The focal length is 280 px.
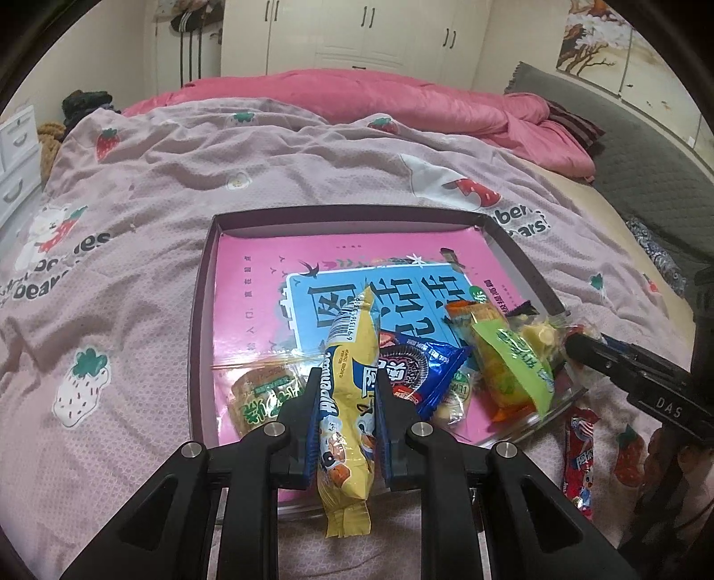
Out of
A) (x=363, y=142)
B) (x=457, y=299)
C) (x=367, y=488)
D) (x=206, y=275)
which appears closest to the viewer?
(x=367, y=488)

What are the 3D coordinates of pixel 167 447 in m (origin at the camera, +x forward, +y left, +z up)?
(0.117, 0.106, -0.082)

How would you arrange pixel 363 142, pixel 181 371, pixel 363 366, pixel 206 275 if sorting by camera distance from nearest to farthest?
1. pixel 363 366
2. pixel 181 371
3. pixel 206 275
4. pixel 363 142

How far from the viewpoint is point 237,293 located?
195 millimetres

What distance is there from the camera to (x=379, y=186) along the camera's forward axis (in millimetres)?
338

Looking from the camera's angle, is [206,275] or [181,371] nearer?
[181,371]

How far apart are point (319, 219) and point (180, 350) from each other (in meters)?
0.166

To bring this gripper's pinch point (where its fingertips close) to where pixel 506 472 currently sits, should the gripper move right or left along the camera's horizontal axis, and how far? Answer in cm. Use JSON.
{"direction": "right", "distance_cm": 4.1}

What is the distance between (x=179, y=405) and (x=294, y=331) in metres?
0.093

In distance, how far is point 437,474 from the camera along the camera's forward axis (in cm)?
5.9

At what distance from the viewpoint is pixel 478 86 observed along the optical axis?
1914mm

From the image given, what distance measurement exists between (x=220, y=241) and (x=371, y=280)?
5.30 inches

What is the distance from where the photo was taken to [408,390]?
0.125 meters

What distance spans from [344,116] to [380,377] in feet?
1.915

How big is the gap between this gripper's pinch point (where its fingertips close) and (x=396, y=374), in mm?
22

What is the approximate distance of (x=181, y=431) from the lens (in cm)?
12.7

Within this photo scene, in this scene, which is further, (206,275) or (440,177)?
(440,177)

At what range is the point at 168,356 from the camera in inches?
6.07

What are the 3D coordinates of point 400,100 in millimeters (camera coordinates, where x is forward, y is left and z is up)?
(543, -124, 513)

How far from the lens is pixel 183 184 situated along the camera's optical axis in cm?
27.0

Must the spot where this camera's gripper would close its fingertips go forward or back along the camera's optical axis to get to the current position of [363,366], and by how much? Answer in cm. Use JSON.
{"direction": "back", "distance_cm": 2.1}

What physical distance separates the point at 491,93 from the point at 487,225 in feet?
4.649

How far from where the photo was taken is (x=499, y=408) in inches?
6.60

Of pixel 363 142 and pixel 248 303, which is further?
pixel 363 142

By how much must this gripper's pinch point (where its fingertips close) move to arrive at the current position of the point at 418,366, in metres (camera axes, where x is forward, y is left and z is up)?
(0.003, -0.034, 0.004)

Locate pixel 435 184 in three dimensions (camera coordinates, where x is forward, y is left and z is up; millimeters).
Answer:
(346, -117, 168)

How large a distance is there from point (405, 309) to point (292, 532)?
0.175 meters
